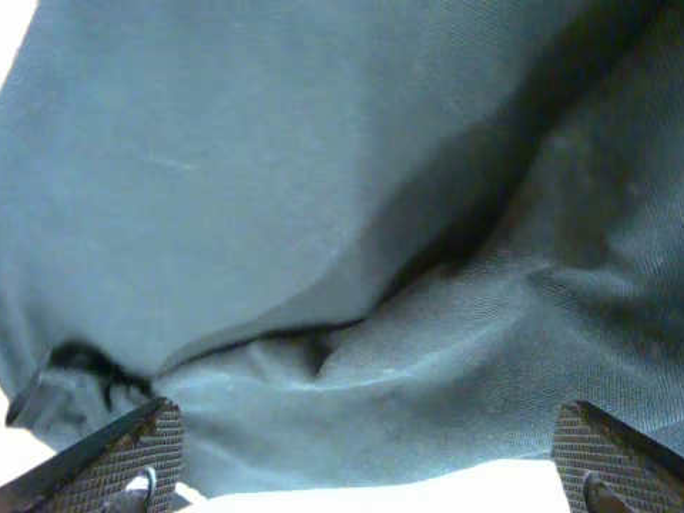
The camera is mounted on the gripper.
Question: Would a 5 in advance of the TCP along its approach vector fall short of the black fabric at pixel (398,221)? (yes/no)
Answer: No.

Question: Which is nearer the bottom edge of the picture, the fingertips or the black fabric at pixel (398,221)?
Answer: The fingertips.

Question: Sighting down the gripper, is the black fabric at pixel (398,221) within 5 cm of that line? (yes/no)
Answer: Yes.

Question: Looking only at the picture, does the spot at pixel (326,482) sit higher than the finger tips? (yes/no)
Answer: No.

